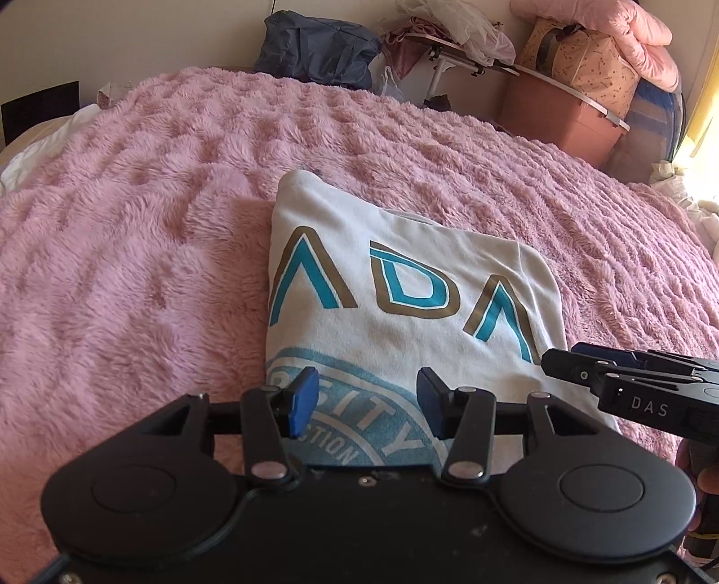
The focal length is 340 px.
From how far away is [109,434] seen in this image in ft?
0.40

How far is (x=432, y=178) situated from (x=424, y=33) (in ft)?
3.59

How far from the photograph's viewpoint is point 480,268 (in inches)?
9.74

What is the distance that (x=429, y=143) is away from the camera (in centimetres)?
47.1

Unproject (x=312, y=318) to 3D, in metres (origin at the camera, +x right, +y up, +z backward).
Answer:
(-0.029, -0.014, -0.171)

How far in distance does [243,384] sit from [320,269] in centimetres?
8.1

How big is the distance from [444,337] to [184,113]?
450mm

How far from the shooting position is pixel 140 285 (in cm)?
18.7

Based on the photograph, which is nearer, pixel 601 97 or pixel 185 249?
pixel 185 249

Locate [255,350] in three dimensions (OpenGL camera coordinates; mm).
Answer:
(-66, -34, -185)

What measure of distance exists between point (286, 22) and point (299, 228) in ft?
4.17

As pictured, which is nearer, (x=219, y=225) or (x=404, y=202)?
(x=219, y=225)

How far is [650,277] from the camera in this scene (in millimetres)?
421

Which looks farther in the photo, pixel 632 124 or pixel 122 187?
pixel 632 124

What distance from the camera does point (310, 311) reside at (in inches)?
6.87

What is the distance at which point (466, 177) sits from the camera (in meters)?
0.43

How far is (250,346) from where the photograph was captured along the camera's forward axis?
0.19 metres

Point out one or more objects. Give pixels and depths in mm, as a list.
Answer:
- pink fluffy blanket (134, 269): 193 mm
- white T-shirt (404, 287): 204 mm
- brown box (561, 117): 1072 mm
